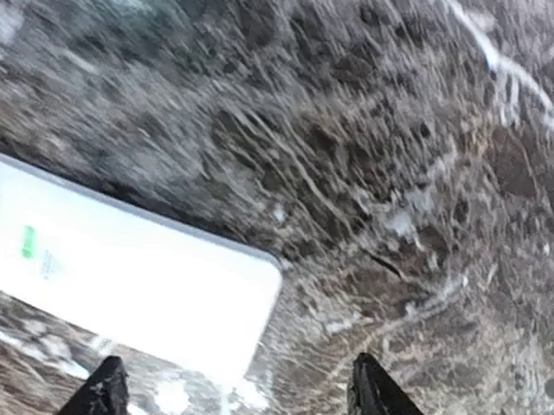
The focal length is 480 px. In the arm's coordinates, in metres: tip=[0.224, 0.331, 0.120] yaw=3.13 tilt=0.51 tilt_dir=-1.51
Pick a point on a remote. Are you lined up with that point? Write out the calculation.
Remote: pixel (117, 268)
Where the gripper would land: (246, 287)
Error right in the picture ~ -0.050 m
Error up in the picture ~ 0.006 m
Picture right, in the arm's axes = (cos(yaw), sin(yaw)) = (cos(3.13), sin(3.13)) = (-1.000, 0.012)
Picture up, in the arm's axes = (-sin(yaw), cos(yaw)) = (-0.012, -1.000)
Move = error right * picture right + error up * picture up = -0.050 * (-1.000, 0.012) + 0.006 * (-0.012, -1.000) = (0.050, -0.007) m
Goal = tip + move = (0.224, 0.331) + (0.050, -0.007) = (0.274, 0.324) m
Length of the move = sqrt(0.050**2 + (-0.007)**2) = 0.050 m
Lined up (within 0.02 m)? 0.050 >= 0.02, so no
